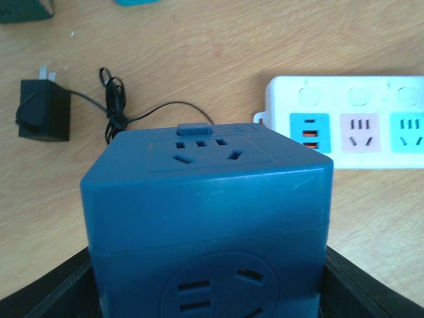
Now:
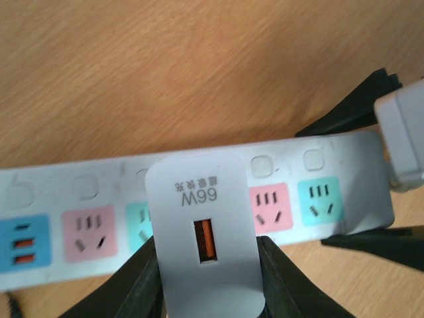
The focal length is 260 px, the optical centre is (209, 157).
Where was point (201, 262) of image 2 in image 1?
moved
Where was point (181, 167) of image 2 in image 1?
moved
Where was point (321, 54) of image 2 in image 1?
out of view
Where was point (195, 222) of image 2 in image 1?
moved
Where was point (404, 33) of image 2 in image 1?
out of view
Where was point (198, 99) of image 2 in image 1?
[404, 37]
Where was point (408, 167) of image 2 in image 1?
out of view
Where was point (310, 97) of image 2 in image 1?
out of view
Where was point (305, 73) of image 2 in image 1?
out of view
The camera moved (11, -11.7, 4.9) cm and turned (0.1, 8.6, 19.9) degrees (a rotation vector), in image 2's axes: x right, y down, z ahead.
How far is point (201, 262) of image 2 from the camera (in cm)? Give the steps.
Same point in image 1: it moved, so can't triangulate
Estimated depth ≈ 7.4 cm
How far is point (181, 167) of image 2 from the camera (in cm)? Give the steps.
Same point in image 1: it moved, so can't triangulate
Estimated depth ≈ 7.3 cm
